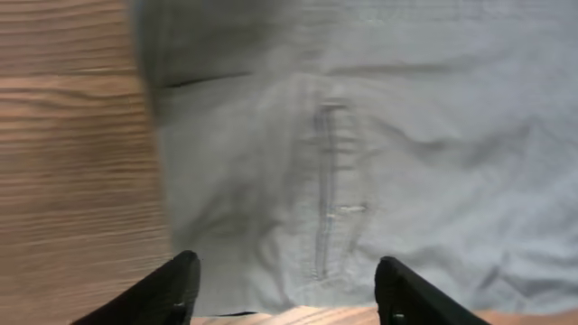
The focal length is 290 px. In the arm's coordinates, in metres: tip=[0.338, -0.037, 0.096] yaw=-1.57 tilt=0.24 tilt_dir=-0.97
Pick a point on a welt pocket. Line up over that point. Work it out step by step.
Welt pocket: at (326, 189)
Where the gripper would land: (256, 164)
Offset right in the image ≈ 0.049 m
Offset up in the image ≈ -0.022 m
Image right, in the arm's axes = (cos(yaw), sin(yaw)) = (cos(-1.57), sin(-1.57)) = (0.001, -1.000)
Image up, in the arm's axes = (-sin(yaw), cos(yaw)) = (1.000, 0.001)
Move = offset right × image right + offset up × image up = 0.049 × (0.001, -1.000) + (-0.022) × (1.000, 0.001) = (-0.022, -0.049) m
Goal = tip + move = (0.338, -0.037) + (-0.022, -0.049) = (0.316, -0.086) m
Length of the move = √((-0.022)² + (-0.049)²) = 0.054 m
Already lined up (within 0.02 m)? 0.054 ≥ 0.02, so no
